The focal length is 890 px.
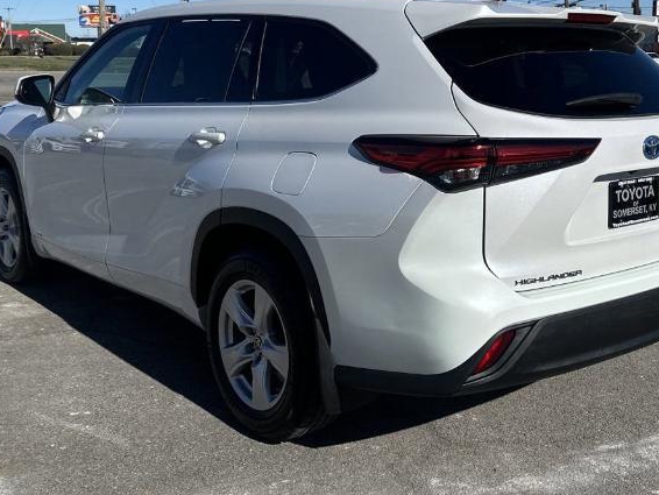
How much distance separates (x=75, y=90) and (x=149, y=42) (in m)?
0.83

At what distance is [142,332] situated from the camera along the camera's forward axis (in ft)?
16.9

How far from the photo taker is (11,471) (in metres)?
3.55

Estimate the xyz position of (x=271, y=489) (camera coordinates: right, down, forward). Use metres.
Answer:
(-0.20, 0.87, 3.32)

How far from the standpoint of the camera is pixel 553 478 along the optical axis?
10.9ft

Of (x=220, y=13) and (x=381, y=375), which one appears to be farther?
(x=220, y=13)

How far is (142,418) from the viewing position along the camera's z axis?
3977 millimetres

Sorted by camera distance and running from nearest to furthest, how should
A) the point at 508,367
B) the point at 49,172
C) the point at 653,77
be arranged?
the point at 508,367
the point at 653,77
the point at 49,172

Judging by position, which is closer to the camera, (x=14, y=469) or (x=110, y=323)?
(x=14, y=469)

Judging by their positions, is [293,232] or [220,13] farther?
[220,13]

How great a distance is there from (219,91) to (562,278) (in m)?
1.75

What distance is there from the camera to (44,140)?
5.33 m

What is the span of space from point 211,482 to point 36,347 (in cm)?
193

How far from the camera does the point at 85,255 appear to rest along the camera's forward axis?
4970mm

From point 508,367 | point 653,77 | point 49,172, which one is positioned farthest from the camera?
point 49,172

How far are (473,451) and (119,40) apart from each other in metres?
2.86

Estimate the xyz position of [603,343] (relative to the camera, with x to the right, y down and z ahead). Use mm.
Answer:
(1001, 348, 3223)

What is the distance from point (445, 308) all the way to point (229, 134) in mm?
1305

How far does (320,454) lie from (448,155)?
1.38 m

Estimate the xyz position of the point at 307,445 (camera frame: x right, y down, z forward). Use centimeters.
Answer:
(-8, 79, 367)

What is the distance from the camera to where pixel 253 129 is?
143 inches

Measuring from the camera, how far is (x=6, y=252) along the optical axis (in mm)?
6212

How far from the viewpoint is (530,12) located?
3.26m
